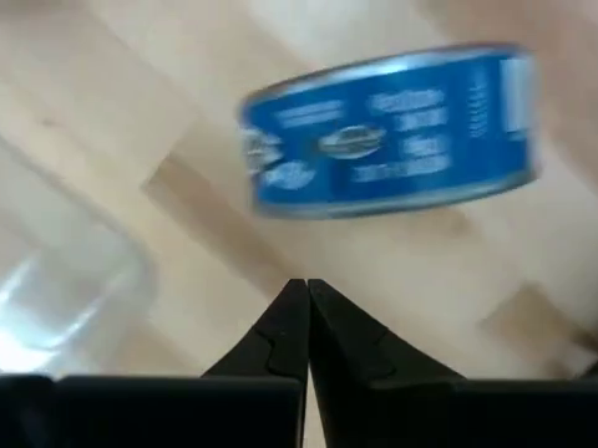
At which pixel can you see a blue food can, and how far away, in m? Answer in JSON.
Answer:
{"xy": [386, 131], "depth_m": 0.091}

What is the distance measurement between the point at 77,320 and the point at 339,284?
5.09 inches

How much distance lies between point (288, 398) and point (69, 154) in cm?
17.7

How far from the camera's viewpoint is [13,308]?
19.0 centimetres

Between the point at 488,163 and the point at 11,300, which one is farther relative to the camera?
the point at 11,300

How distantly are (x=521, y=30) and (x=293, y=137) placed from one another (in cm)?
12.3

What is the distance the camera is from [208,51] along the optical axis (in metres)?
0.164

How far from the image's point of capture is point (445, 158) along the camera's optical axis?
0.092 meters

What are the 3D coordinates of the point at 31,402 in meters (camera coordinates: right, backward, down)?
(-0.023, -0.033, 0.016)

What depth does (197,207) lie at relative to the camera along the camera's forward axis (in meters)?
0.179

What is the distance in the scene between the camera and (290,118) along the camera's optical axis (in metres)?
0.097

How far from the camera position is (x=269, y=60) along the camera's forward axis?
165 mm

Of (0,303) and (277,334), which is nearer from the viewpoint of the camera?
(277,334)

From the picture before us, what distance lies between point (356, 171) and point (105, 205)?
0.434 ft

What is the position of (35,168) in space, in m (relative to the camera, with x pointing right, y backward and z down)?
(-0.119, -0.174, -0.025)

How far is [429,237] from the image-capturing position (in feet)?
0.604

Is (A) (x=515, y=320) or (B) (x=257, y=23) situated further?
(A) (x=515, y=320)

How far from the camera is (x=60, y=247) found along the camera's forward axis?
0.600ft
